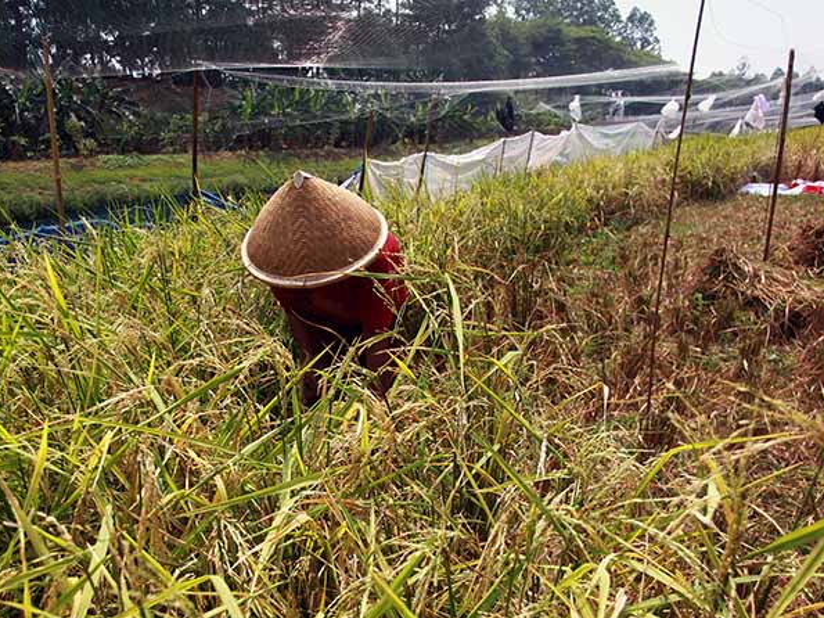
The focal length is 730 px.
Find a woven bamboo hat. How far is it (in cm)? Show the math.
Pixel: (312, 234)
Edge pixels: (243, 251), (385, 218)
Size in pixels = sqrt((385 - 243)^2 + (251 - 218)^2) = 146 px
Physical size: about 41.4 cm
Distance = focal length * physical size / size in pixels = 730 * 41.4 / 146 = 207.0 cm
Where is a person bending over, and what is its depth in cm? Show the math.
Pixel: (330, 275)
Edge pixels: (291, 178), (382, 396)
Size in pixels = sqrt((382 - 291)^2 + (396 - 178)^2) = 236 px
Physical size: about 67.4 cm
Distance = focal length * physical size / size in pixels = 730 * 67.4 / 236 = 208.5 cm
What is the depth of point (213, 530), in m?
1.32
